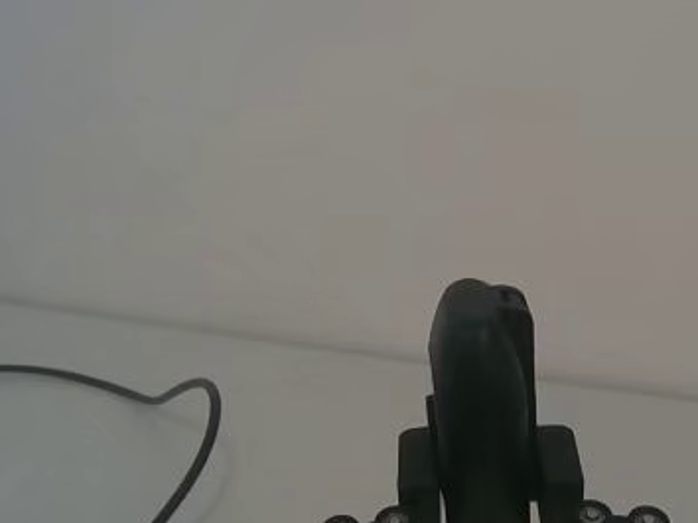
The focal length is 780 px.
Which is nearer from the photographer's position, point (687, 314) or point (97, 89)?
point (687, 314)

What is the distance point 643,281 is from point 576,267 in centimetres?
4.0

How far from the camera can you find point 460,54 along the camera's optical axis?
1.427 feet

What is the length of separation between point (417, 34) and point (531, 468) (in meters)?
0.33

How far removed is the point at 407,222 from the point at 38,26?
274 mm

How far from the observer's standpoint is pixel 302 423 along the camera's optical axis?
458 millimetres

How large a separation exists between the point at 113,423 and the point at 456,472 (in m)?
0.36

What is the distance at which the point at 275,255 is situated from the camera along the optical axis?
541mm

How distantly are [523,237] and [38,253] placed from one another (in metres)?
0.38

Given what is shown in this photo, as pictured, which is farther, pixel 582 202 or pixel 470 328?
pixel 582 202

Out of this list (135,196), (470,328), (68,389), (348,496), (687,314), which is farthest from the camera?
(135,196)

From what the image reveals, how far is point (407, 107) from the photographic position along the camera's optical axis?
1.510 ft

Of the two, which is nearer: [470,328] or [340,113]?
[470,328]

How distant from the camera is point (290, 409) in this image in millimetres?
472

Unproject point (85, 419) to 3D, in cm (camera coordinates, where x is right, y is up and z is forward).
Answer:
(-15.6, -9.5, 48.2)

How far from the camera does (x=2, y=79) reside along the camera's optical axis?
0.57 metres

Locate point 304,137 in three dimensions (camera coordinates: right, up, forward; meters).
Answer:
(-0.026, 0.077, 0.496)

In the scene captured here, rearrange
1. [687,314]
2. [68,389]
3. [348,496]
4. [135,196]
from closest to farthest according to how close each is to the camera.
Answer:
[348,496] < [687,314] < [68,389] < [135,196]

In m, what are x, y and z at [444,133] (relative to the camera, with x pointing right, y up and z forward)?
(0.057, 0.075, 0.457)

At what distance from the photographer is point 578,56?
0.41 meters

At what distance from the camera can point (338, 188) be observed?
0.50 meters

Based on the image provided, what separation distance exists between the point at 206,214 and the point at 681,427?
1.108ft

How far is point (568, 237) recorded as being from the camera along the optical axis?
451mm
